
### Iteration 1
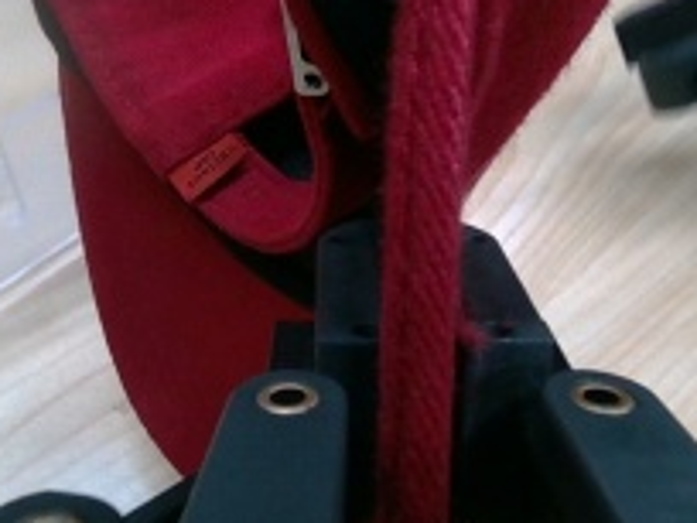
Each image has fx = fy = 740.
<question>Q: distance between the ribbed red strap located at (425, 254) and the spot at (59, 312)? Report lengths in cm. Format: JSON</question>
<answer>{"value_cm": 22.3}</answer>
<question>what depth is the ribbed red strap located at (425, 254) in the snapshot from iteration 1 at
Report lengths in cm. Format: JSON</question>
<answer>{"value_cm": 7.0}</answer>
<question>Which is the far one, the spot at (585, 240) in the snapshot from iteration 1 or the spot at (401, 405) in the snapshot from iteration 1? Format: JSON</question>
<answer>{"value": "spot at (585, 240) in the snapshot from iteration 1"}</answer>

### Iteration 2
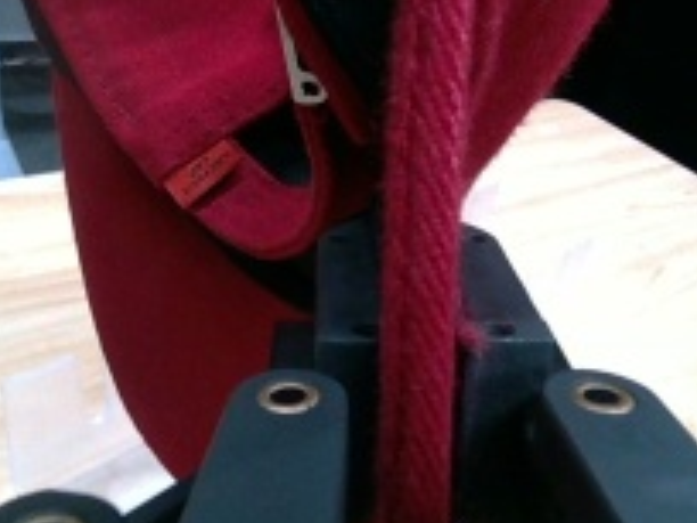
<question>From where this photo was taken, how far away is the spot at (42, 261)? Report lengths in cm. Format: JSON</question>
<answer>{"value_cm": 40.4}</answer>
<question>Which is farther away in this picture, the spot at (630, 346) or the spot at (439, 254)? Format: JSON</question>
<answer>{"value": "spot at (630, 346)"}</answer>
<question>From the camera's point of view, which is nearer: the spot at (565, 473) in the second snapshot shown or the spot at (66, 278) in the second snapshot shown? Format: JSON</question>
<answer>{"value": "spot at (565, 473) in the second snapshot shown"}</answer>
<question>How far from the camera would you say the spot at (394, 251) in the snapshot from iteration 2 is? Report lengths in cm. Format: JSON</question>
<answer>{"value_cm": 7.1}</answer>
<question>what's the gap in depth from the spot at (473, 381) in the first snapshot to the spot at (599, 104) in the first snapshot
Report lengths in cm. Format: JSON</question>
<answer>{"value_cm": 32.1}</answer>
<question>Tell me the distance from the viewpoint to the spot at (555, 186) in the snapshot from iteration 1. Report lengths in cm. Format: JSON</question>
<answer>{"value_cm": 34.6}</answer>
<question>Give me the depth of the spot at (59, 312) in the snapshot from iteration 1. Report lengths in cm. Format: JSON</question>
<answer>{"value_cm": 26.2}</answer>
